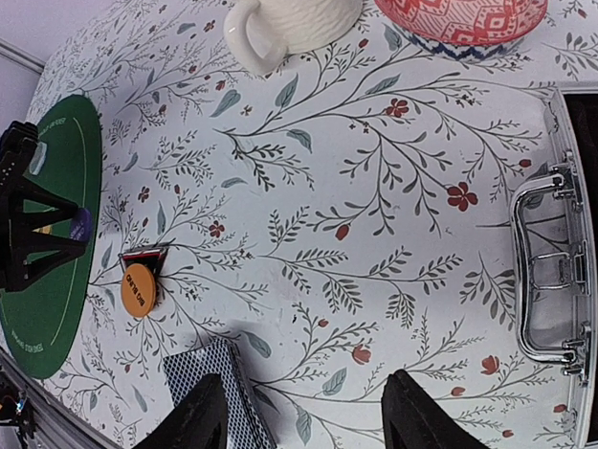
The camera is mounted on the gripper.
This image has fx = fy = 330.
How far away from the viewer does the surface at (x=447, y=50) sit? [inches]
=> 6.1
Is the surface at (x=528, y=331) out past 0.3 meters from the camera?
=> no
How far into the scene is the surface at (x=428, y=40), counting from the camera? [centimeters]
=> 15.5
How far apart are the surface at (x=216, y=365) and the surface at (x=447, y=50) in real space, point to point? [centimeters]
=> 24.7
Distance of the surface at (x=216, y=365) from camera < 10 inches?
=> yes
